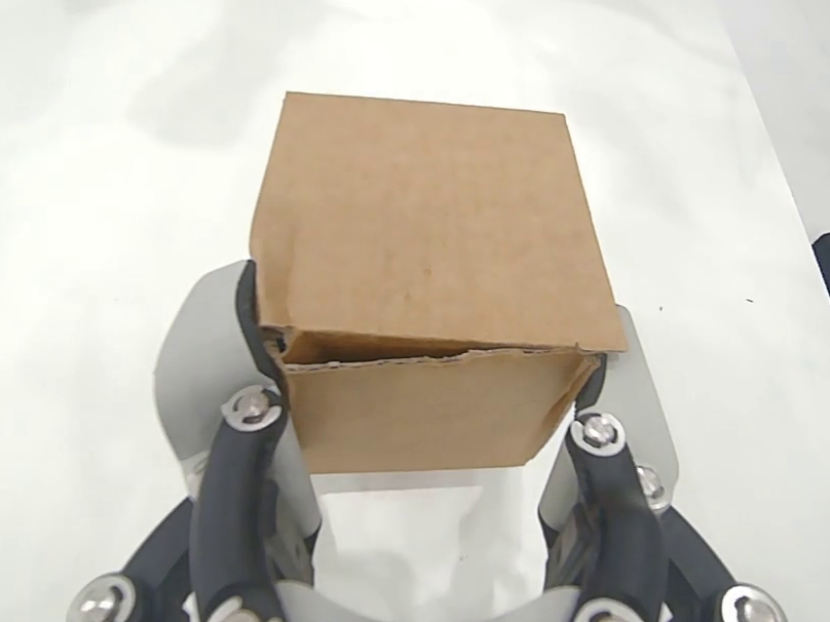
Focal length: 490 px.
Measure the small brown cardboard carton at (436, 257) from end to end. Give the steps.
Actual size ~ 10.6 cm
Opposite edges: (431, 103), (443, 469)
Apparent size = sqrt((443 - 431)**2 + (469 - 103)**2) = 366 px
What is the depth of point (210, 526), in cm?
7.0
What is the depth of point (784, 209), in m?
0.287
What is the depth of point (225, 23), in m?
0.289
